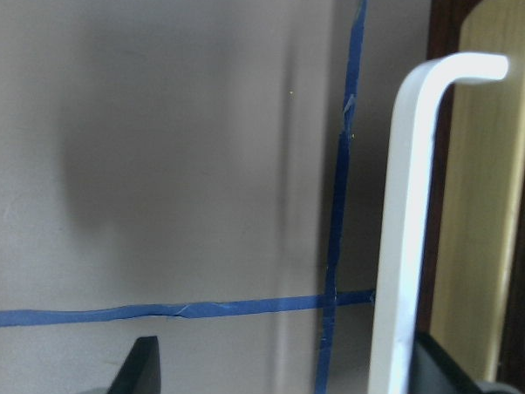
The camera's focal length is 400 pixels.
To grasp the white handle, the jaws have to slide right.
Centering the tool tip on the pale yellowish wood inset calls for a sideways translation of 72 mm right.
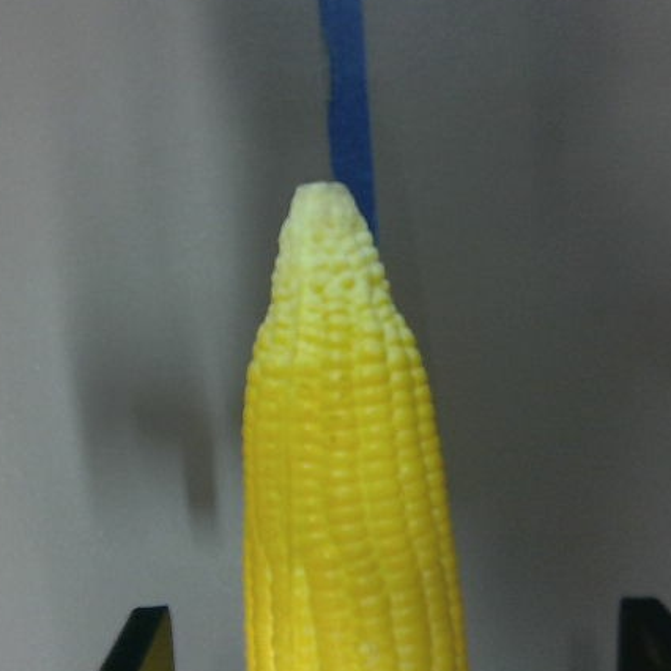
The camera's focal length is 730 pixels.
Centering the tool tip on the corn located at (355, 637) calls for a sideways translation of 8 mm left.
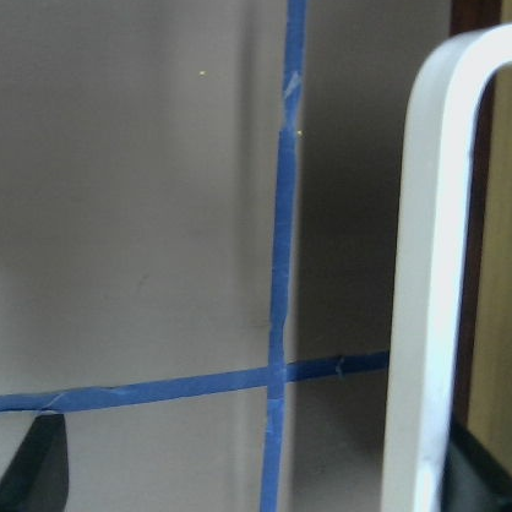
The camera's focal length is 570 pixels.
Centering the tool tip on the white handle calls for a sideways translation of 46 mm right.
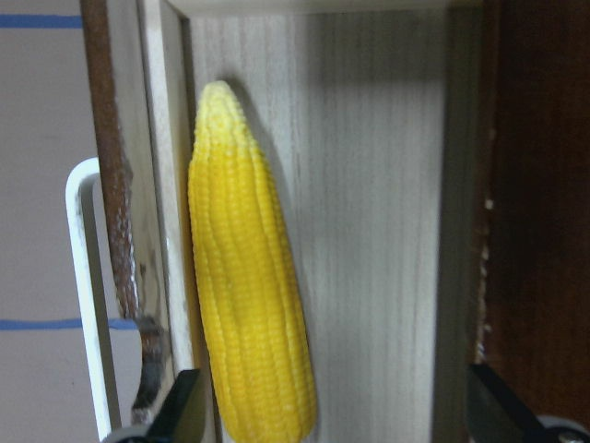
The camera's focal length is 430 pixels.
Centering the tool tip on the white handle calls for a sideways translation of 114 mm left.
